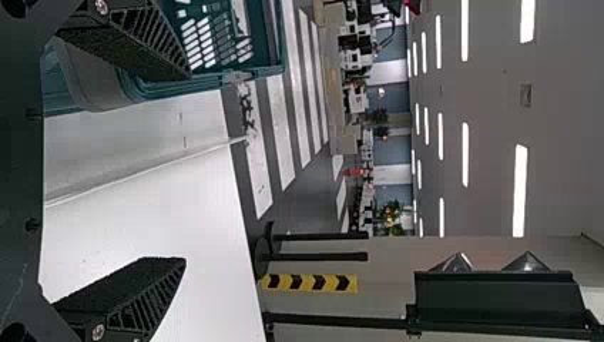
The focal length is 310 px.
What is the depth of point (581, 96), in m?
2.551
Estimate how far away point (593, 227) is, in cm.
250.7
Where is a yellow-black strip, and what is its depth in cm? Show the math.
Pixel: (292, 282)
Endpoints: (262, 282), (356, 284)
Size in pixels = √((356 - 262)² + (284 - 282)²) = 94 px
Physical size ≈ 76.7 cm
Depth = focal length × physical size / size in pixels = 310 × 76.7 / 94 = 252.9 cm
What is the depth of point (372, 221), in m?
9.631
